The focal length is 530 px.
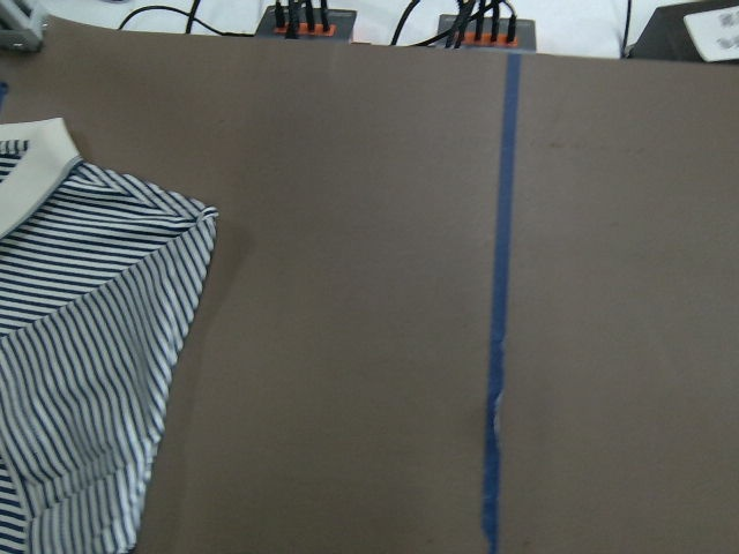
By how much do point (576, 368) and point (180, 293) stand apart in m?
0.266

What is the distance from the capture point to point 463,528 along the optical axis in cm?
31.5

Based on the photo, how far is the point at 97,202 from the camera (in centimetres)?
39.1

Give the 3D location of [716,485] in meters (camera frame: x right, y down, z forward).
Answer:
(0.204, 0.124, 0.314)

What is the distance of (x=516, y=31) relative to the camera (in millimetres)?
504

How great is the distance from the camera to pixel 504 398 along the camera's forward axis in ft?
1.099

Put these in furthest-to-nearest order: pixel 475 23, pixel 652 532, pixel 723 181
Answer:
pixel 475 23 → pixel 723 181 → pixel 652 532

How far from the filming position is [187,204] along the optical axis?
0.384m

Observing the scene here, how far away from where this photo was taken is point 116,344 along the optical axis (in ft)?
1.180

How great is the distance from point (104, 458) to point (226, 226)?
170 mm

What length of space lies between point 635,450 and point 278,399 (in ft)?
0.727

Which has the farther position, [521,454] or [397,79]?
[397,79]

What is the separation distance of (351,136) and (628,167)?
0.199 meters

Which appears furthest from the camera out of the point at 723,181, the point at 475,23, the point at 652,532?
the point at 475,23

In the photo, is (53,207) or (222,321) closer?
(222,321)

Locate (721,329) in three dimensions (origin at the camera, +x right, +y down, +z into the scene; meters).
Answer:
(0.224, 0.035, 0.340)

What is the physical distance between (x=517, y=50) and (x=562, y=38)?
7.1 cm

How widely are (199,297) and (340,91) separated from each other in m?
0.187

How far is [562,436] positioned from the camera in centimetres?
32.7

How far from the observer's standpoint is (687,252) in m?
0.357

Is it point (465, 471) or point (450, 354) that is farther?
point (450, 354)

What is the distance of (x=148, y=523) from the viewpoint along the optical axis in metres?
0.327

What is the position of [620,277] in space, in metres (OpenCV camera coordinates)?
(0.166, 0.002, 0.354)
